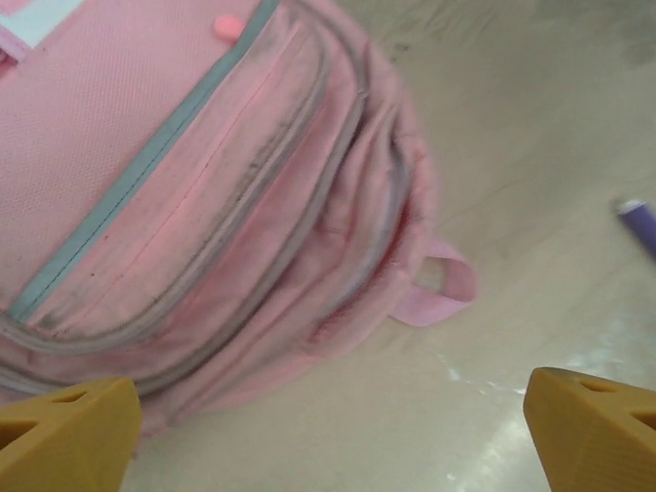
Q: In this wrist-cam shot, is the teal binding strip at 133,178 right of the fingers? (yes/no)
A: No
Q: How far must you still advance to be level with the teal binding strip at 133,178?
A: 11.1 cm
